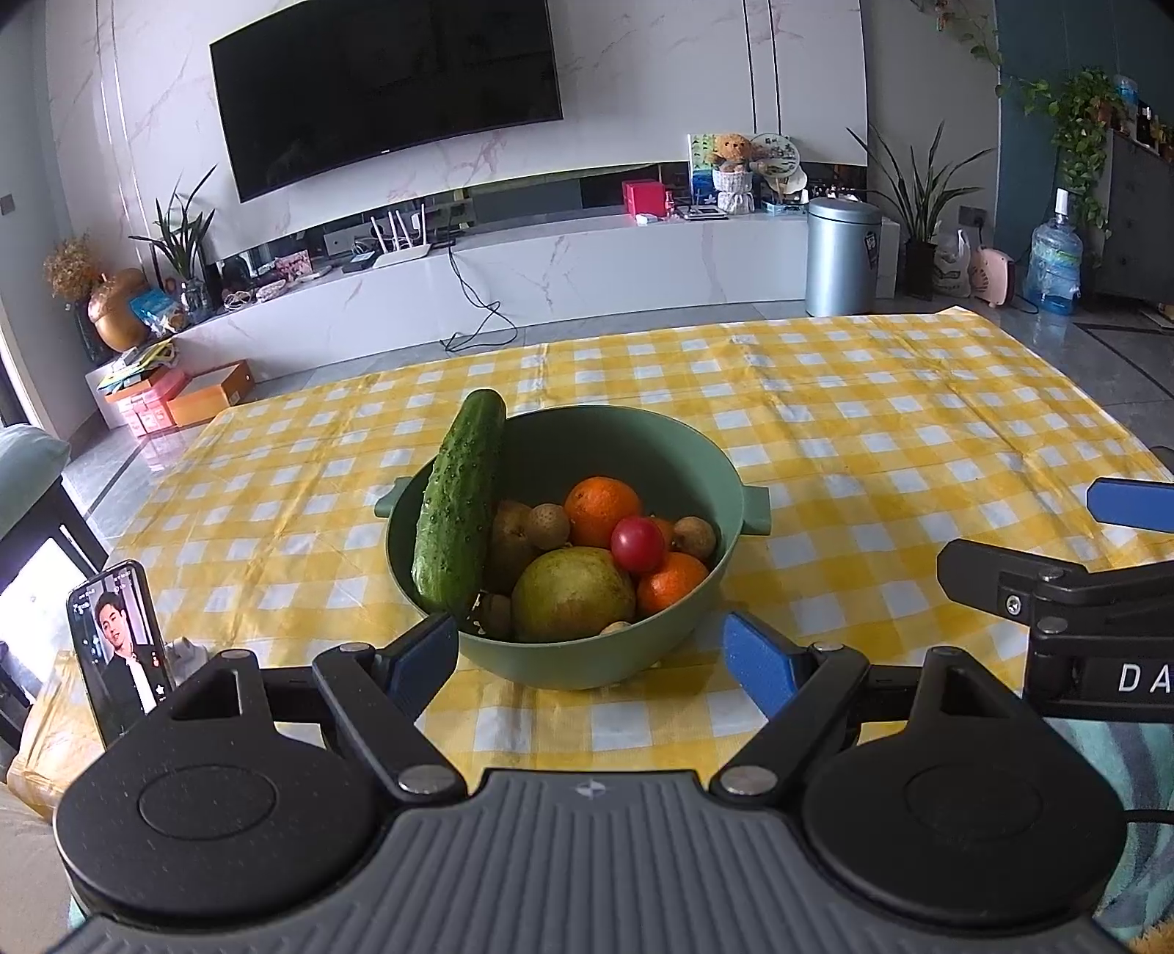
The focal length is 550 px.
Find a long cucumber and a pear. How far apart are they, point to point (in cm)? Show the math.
Long cucumber: at (459, 509), depth ≈ 27.9 cm
Pear: at (573, 595), depth ≈ 27.0 cm
Difference in the image plane ≈ 7.3 cm
Depth difference = 27.9 - 27.0 = 0.9 cm
Total distance = √(difference in the image plane² + depth difference²) = √(7.3² + 0.9²) = 7.4 cm
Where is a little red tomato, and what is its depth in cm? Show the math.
Pixel: (638, 543)
Edges: (625, 518), (652, 572)
Size in the image = √((652 - 625)² + (572 - 518)²) = 60 px
Real size ≈ 3.1 cm
Depth = focal length × real size / size in the image = 550 × 3.1 / 60 = 28.4 cm
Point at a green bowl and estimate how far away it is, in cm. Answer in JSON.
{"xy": [682, 456], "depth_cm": 34.2}
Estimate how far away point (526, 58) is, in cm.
134.8
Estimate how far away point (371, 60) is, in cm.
127.9
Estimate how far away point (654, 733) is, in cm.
26.2
